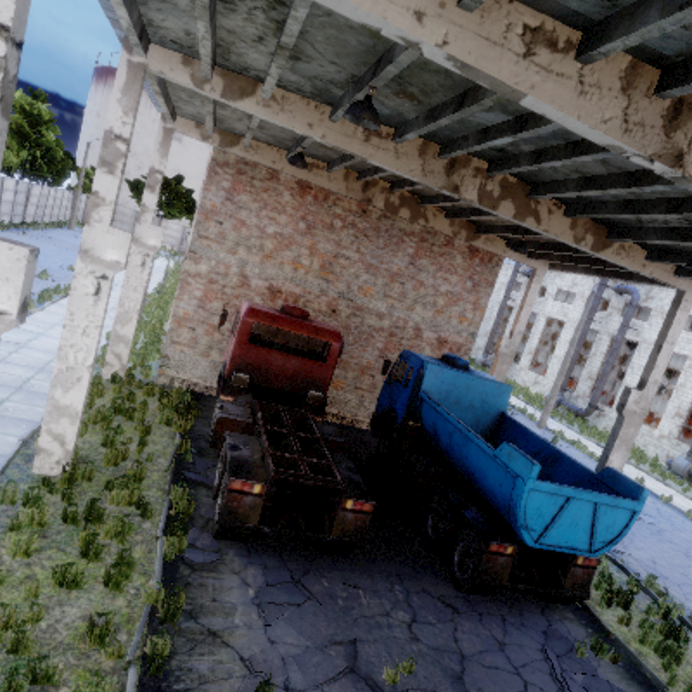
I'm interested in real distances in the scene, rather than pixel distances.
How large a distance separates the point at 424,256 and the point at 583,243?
7.86 m

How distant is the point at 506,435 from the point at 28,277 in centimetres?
1278

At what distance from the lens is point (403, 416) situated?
15726 mm

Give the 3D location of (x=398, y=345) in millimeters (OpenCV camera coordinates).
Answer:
(2001, 25, 20295)

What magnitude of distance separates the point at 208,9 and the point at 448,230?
13.2 metres

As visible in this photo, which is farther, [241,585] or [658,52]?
[241,585]

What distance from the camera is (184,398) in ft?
56.8

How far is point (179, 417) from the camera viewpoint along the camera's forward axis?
15.7 m

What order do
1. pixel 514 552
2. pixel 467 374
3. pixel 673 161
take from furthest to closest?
1. pixel 467 374
2. pixel 514 552
3. pixel 673 161

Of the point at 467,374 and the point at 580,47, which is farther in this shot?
the point at 467,374

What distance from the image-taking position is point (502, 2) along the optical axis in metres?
5.14

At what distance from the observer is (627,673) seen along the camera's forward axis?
957 centimetres

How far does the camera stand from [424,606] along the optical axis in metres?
10.0

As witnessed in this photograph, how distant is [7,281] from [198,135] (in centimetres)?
1337

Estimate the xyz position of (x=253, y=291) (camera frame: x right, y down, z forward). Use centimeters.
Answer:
(-298, -173, 1883)

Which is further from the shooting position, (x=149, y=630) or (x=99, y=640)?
(x=149, y=630)

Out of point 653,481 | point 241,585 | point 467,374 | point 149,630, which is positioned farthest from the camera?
point 653,481

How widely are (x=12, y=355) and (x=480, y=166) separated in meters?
14.4

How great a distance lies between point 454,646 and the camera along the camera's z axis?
9029 millimetres

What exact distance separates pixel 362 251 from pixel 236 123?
228 inches

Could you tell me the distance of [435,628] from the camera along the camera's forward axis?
9387 millimetres

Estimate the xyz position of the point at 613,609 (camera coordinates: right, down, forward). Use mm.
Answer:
(6223, 6142, 11937)

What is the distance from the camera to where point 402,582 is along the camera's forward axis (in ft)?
34.9
